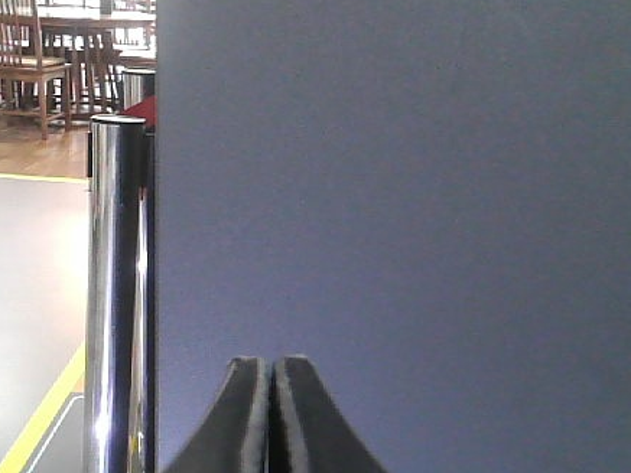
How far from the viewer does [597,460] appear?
22.37 inches

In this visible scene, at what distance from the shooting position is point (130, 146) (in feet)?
2.651

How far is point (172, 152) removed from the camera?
0.494 m

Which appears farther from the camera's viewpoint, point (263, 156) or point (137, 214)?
point (137, 214)

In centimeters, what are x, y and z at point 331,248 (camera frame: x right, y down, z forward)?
(1.2, 0.9, 51.8)

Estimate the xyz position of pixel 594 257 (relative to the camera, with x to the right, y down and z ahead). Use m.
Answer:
(0.195, 0.015, 0.513)

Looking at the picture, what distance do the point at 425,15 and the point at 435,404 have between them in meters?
0.288

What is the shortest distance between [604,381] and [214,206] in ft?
1.033

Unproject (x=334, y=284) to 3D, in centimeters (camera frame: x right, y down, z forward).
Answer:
(1.5, 3.6, 52.6)

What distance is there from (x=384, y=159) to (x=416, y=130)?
0.094 feet

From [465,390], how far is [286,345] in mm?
140

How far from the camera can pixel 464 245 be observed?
51.5 cm

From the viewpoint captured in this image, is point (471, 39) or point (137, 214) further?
point (137, 214)

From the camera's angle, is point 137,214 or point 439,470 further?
point 137,214

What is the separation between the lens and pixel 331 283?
0.525 m

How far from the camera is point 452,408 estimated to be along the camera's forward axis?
1.826 feet

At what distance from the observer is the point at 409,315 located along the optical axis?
532 millimetres

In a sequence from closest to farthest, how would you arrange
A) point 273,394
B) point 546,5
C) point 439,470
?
1. point 273,394
2. point 546,5
3. point 439,470

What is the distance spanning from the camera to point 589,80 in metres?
0.473

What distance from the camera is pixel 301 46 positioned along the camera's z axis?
474mm

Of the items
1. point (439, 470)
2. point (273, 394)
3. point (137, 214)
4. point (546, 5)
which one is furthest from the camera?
point (137, 214)

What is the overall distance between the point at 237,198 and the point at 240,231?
0.082 ft

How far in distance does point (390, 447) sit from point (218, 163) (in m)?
0.262
